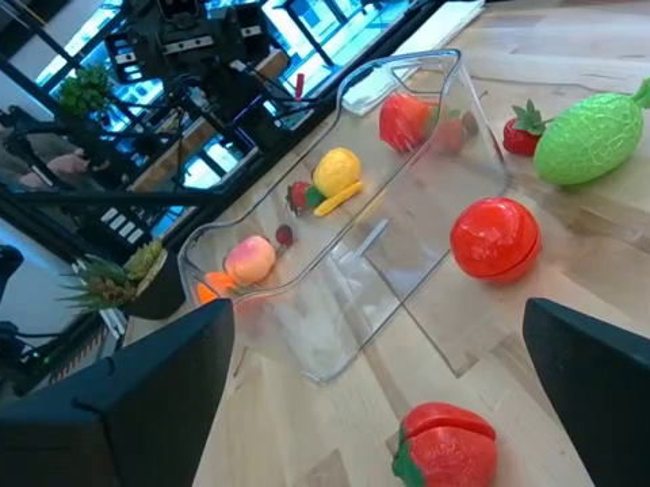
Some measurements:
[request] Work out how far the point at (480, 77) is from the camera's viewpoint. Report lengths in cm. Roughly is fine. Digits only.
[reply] 48
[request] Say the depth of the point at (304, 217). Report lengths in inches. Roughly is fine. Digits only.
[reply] 21
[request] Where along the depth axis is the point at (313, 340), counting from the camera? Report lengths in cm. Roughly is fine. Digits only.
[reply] 37
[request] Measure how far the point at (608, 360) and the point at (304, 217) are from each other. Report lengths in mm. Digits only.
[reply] 467
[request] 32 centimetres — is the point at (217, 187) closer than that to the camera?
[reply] no
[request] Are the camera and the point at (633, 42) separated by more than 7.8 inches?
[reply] yes
